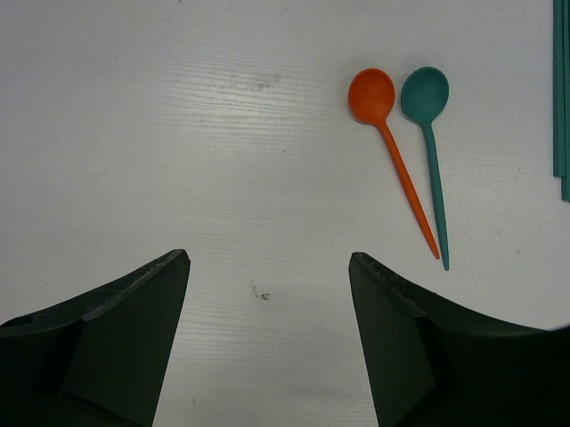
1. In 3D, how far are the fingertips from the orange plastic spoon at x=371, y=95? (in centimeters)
About 19.9 cm.
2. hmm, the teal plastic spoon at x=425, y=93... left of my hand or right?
Right.
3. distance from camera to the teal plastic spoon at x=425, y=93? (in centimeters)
About 28.9 cm.
